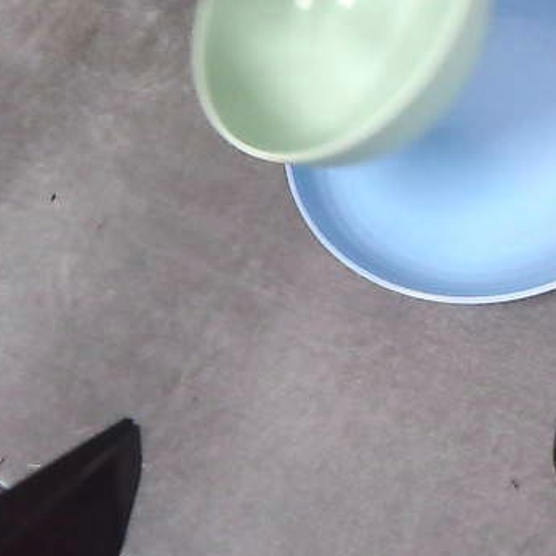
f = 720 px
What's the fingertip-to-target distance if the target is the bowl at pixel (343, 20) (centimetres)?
27.0

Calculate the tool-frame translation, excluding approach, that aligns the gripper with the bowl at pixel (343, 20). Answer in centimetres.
left: 0.2, up: 5.7

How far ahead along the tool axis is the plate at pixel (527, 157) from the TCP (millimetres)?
252

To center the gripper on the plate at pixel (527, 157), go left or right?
right

